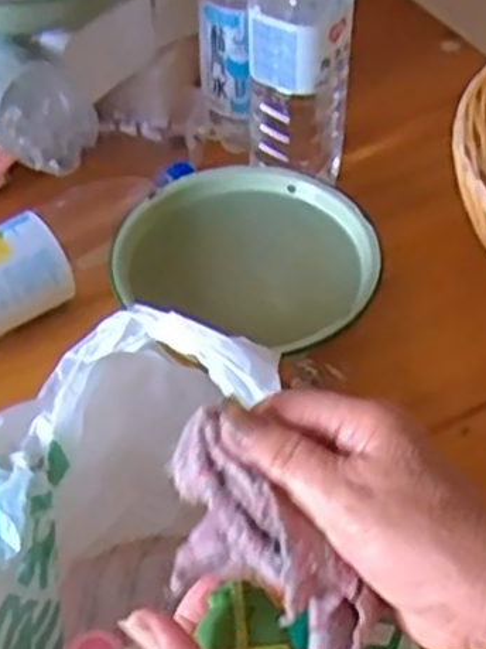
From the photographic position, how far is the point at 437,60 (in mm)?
847

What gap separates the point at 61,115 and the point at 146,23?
14.2cm

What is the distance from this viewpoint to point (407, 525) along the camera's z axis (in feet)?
1.02

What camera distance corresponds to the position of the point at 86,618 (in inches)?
19.47

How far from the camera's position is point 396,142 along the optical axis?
76.8cm

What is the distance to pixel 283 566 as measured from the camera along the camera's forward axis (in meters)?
0.33

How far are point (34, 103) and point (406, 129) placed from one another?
0.32 m

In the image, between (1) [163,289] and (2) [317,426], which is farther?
(1) [163,289]

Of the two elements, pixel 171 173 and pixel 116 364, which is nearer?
pixel 116 364

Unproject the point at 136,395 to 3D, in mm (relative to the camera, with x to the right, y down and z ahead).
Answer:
(-55, 37, 477)

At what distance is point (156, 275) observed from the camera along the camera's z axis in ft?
2.40

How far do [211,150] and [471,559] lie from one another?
49.3cm

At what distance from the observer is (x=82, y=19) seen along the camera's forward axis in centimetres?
64.0

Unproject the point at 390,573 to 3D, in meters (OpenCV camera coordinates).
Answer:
(0.052, 0.088, 0.320)

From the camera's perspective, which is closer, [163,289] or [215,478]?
[215,478]

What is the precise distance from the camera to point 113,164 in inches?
28.70

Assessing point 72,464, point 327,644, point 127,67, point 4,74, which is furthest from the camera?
point 127,67

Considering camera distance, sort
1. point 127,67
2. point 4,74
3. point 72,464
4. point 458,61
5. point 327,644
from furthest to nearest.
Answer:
point 458,61, point 127,67, point 4,74, point 72,464, point 327,644

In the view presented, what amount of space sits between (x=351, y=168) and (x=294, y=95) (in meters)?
0.11

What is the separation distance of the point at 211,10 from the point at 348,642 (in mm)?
491

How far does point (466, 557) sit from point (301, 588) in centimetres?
6.3

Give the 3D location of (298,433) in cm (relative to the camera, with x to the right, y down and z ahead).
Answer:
(2.1, 4.2, 35.4)

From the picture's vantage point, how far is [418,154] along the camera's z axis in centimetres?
74.2
